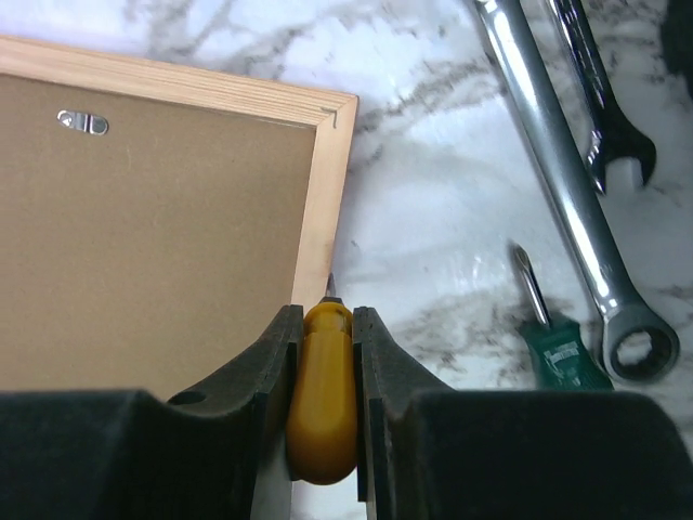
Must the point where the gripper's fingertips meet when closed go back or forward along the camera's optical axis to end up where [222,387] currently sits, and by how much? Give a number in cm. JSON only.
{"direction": "back", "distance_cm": 7.0}

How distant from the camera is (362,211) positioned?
0.204m

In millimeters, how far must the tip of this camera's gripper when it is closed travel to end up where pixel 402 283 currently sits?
71

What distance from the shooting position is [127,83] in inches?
7.29

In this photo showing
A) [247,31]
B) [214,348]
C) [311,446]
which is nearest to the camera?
[311,446]

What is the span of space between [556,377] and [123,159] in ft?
0.733

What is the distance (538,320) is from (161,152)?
19.4cm

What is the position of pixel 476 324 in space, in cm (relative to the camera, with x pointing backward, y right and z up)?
(-21.4, 6.4, -3.1)

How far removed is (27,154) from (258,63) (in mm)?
117

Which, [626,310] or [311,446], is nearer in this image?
[311,446]

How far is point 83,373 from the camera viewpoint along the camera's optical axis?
0.224 metres

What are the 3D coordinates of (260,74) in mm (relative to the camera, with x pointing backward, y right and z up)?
(-192, -40, 85)

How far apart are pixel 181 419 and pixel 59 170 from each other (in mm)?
207

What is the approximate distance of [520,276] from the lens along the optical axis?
8.14 inches

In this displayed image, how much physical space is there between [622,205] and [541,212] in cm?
3.5

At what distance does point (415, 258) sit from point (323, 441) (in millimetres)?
135

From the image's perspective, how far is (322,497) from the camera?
0.247 meters

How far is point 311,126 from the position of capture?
189 millimetres

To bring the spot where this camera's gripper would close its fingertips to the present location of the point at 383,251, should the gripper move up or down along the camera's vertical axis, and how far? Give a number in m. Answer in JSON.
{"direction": "up", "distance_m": 0.025}

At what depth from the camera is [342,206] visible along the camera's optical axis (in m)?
0.204

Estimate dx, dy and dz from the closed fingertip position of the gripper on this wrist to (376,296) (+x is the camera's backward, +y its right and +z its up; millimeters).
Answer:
(-65, 20, 3)

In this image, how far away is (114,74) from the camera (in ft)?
0.603

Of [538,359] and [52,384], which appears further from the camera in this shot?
[52,384]

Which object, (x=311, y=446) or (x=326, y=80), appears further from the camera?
(x=326, y=80)

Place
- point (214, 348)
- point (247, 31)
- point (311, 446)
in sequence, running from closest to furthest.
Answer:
point (311, 446) → point (247, 31) → point (214, 348)

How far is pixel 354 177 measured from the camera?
0.200 m

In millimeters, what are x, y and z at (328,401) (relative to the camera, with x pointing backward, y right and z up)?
(-91, -4, -30)
